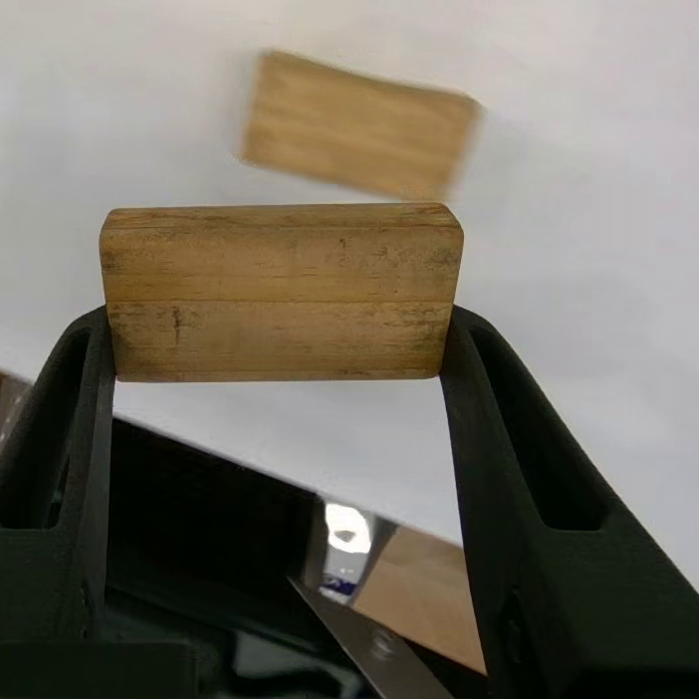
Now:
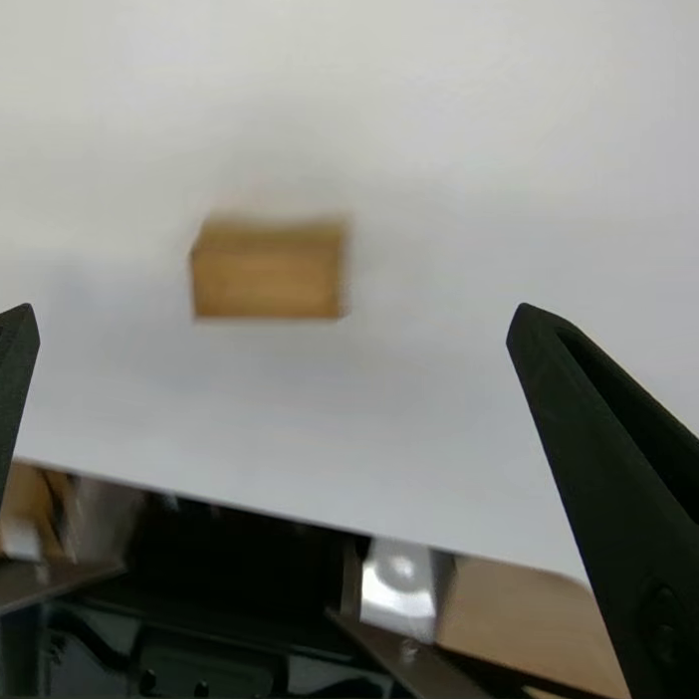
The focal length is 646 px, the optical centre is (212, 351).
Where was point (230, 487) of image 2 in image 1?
[214, 428]
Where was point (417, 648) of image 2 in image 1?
[390, 642]
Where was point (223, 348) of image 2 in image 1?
hidden
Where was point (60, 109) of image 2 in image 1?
out of view
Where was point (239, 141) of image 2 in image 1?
out of view
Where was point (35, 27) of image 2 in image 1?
out of view
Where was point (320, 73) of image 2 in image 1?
out of view
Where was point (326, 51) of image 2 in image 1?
out of view
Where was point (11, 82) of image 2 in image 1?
out of view
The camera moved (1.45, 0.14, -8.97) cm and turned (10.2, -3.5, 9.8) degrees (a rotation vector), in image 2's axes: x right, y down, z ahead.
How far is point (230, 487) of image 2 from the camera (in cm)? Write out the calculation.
Same point in image 1: (214, 428)
Lens distortion: small
With the camera's turn undone = (214, 428) rotated by (-10.2, 3.5, -9.8) degrees = (278, 543)
Disparity in y = 543 − 487 = 56 px
Pixels from centre = 543 − 351 = 192 px
Depth = (focal length × move down − pixels from centre × move ahead) ÷ disparity = (646 × 0.14 − 192 × (-8.97)) ÷ 56 = (90.44 − (-1722.24)) ÷ 56 = 1812.68 ÷ 56 = 32.4 cm
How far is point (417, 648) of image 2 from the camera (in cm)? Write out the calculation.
Same point in image 1: (390, 642)
Lens distortion: small
With the camera's turn undone = (390, 642) rotated by (-10.2, 3.5, -9.8) degrees = (518, 758)
Disparity in y = 758 − 648 = 110 px
Pixels from centre = 758 − 351 = 407 px
Depth = (focal length × move down − pixels from centre × move ahead) ÷ disparity = (646 × 0.14 − 407 × (-8.97)) ÷ 110 = (90.44 − (-3650.79)) ÷ 110 = 3741.23 ÷ 110 = 34.0 cm
